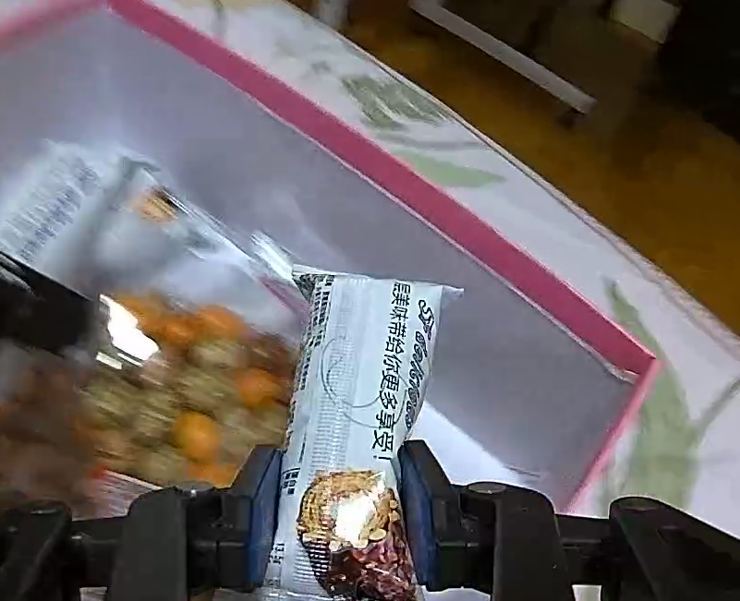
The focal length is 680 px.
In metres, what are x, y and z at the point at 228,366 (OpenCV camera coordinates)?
(-0.049, 0.023, 0.235)

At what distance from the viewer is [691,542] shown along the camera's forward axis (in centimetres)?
7.9

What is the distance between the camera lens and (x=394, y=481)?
13.2 centimetres

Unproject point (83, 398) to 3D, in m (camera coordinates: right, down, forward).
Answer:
(-0.093, 0.032, 0.210)

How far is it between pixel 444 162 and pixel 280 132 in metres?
0.167

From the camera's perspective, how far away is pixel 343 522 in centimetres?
12.8

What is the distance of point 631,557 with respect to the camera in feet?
0.257

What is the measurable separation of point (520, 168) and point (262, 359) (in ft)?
0.844

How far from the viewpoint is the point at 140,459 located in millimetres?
201

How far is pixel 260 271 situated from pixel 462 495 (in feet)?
0.755

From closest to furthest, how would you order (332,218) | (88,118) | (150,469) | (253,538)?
1. (253,538)
2. (150,469)
3. (332,218)
4. (88,118)

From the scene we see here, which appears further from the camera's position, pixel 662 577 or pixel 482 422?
pixel 482 422

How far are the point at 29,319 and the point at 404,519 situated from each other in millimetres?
88

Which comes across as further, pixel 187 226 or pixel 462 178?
pixel 462 178

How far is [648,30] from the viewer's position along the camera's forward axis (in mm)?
1438

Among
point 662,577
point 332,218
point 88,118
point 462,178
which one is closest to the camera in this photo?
point 662,577

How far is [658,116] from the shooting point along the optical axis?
127.6 centimetres

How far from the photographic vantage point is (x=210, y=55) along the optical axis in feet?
0.881

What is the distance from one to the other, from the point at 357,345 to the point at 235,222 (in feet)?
0.626

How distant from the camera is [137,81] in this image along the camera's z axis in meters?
0.312

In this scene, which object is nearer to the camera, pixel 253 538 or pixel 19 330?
pixel 253 538

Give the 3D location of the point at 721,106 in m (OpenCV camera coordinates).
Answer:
(0.736, -0.402, 1.264)

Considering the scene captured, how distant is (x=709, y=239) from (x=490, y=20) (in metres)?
0.585
